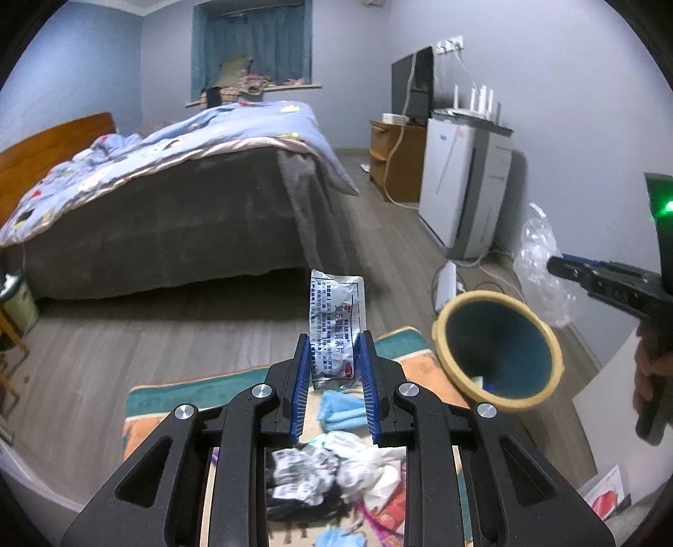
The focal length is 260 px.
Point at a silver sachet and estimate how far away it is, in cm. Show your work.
Pixel: (337, 326)
Edge pixels: (337, 276), (337, 389)
Span in the image = 389 - 276 = 113 px
True span: about 5.8 cm
Depth = focal length * true span / span in the image = 260 * 5.8 / 113 = 13.3 cm
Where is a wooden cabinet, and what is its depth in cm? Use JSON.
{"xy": [396, 160], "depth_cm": 137.3}
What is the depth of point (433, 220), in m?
1.130
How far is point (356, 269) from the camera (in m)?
0.971
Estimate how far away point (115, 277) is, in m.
0.677
